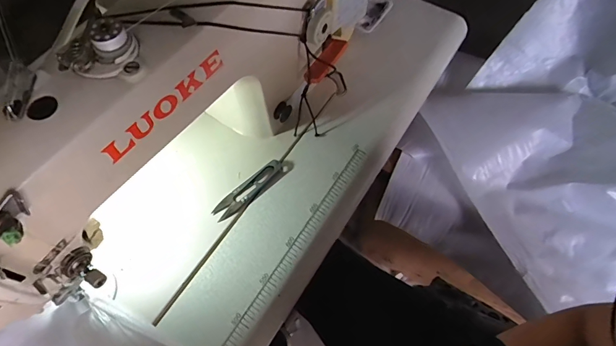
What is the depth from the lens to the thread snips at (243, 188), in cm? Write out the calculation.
Edge pixels: (217, 221), (282, 164)
Actual size across the line of sight ≈ 10.6 cm
Size in the image = √((282 − 217)² + (221 − 164)²) = 86 px
Focal length ≈ 390 px
Depth = focal length × actual size / size in the image = 390 × 10.6 / 86 = 48.1 cm
